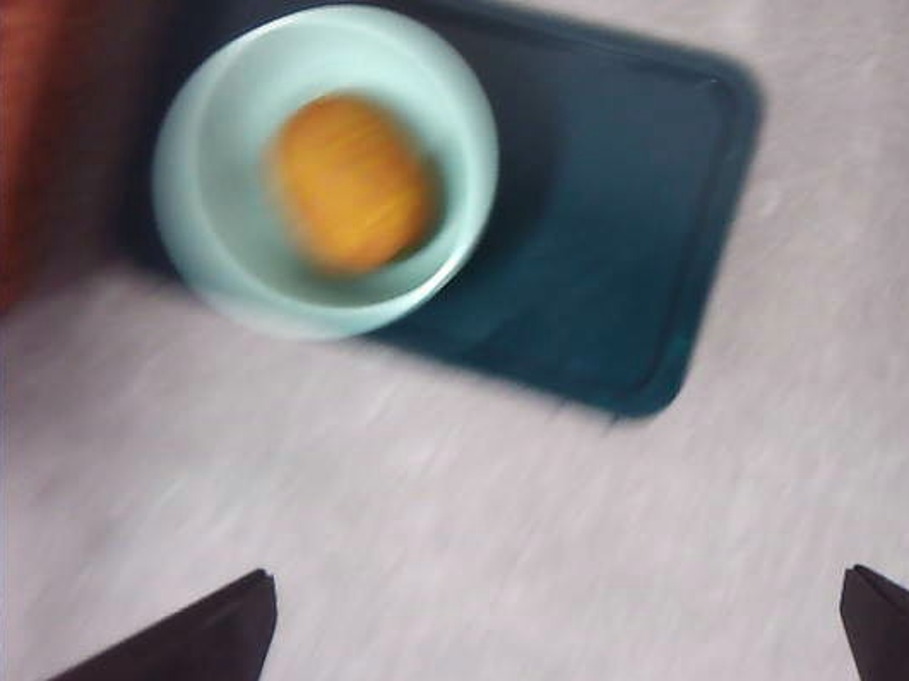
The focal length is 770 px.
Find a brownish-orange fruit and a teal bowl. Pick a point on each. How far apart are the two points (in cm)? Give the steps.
Brownish-orange fruit: pixel (348, 182), depth ≈ 30.5 cm
Teal bowl: pixel (204, 190), depth ≈ 30.4 cm
Difference in the image plane ≈ 5.6 cm
Depth difference = 30.5 - 30.4 = 0.1 cm
Distance = sqrt(difference in the image plane^2 + depth difference^2) = sqrt(5.6^2 + 0.1^2) = 5.6 cm
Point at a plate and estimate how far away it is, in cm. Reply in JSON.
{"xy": [630, 259], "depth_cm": 33.8}
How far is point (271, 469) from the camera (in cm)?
35.2
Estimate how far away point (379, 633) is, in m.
0.345
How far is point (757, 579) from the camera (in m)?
0.332
